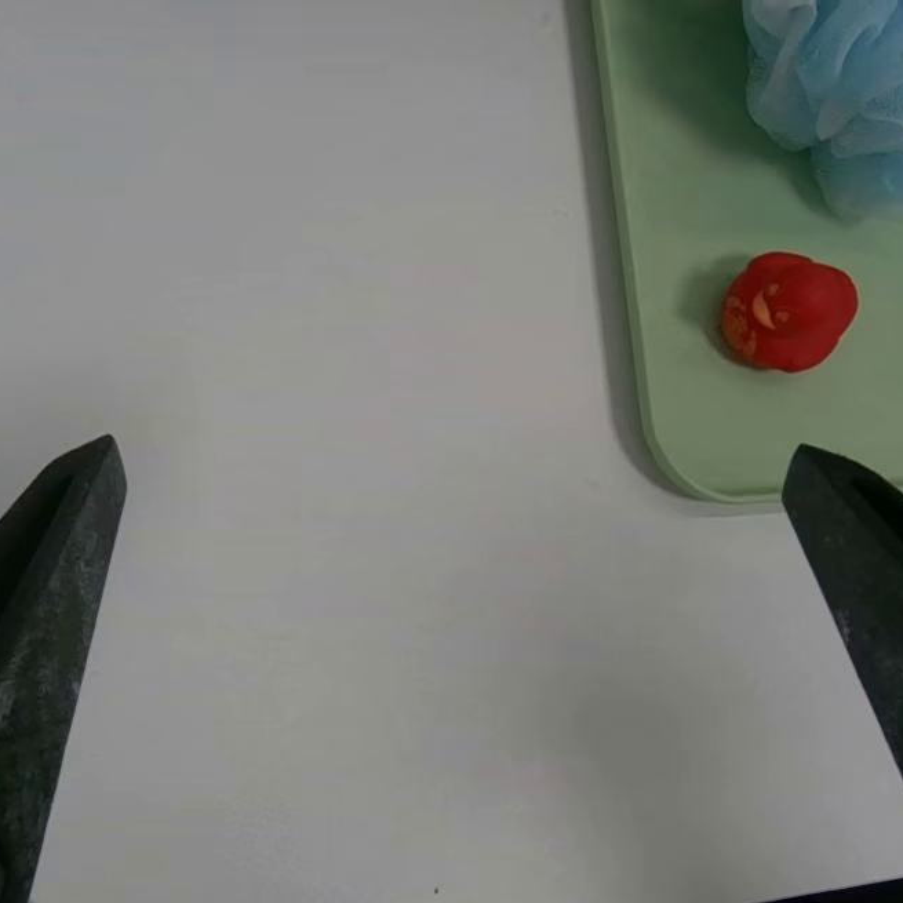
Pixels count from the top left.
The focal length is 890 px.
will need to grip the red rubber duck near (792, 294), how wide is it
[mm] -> Close to 44 mm.
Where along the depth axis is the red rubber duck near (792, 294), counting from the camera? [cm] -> Roughly 32.5 cm.
